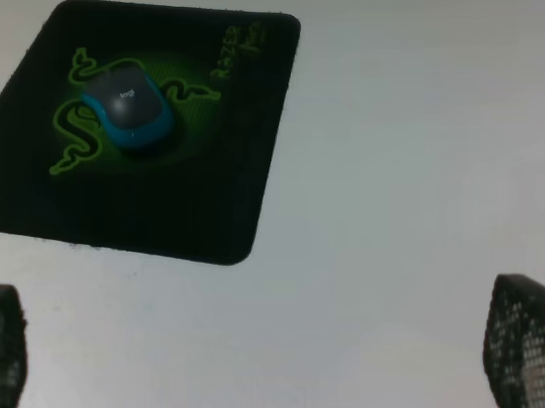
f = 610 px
The forward distance from the fingertips along the gripper's pointing direction to the mouse is 35 cm.
To line up with the mouse, the gripper must shift left.
